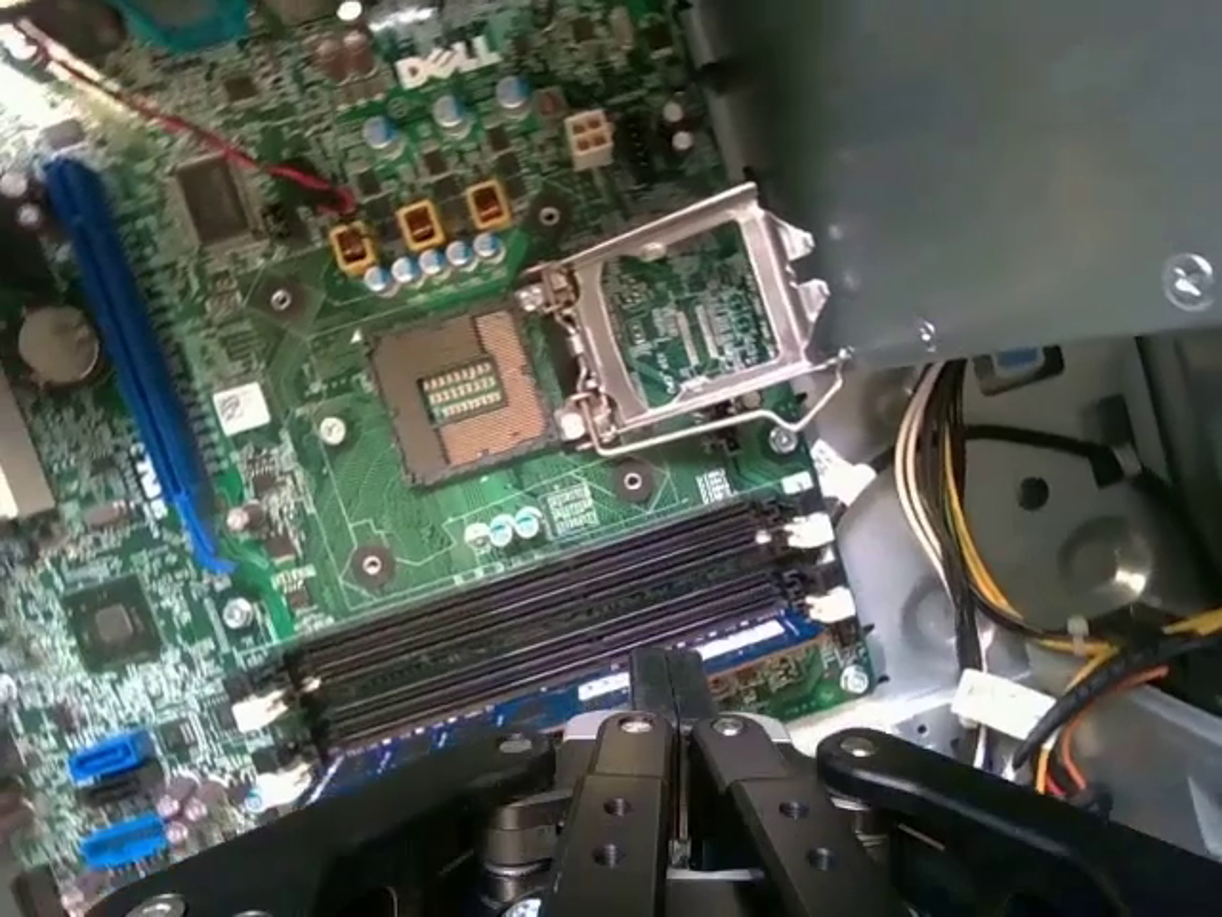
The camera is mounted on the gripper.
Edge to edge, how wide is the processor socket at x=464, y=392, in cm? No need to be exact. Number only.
4
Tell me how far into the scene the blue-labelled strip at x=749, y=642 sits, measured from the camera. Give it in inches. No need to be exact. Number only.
7
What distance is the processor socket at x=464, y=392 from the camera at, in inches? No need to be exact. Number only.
8
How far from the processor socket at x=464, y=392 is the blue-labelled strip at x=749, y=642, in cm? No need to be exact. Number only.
10
